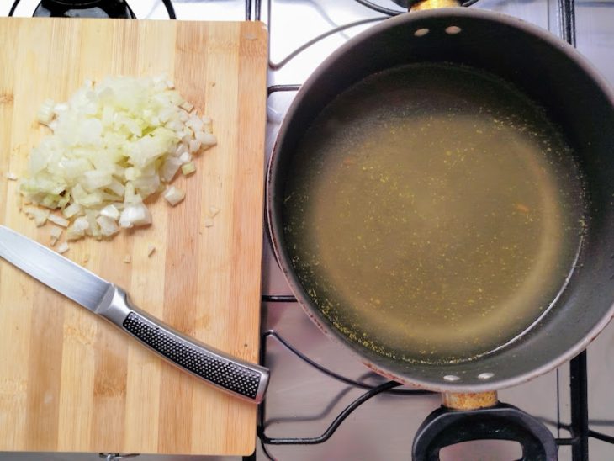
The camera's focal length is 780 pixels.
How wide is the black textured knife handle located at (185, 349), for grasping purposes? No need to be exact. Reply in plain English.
Around 19 mm, I'd say.
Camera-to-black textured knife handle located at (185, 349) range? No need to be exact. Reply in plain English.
About 516 mm from the camera.
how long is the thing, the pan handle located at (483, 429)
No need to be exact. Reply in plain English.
I'd say 82 mm.
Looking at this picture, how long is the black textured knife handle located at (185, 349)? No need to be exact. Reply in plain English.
I make the black textured knife handle located at (185, 349) about 122 mm.
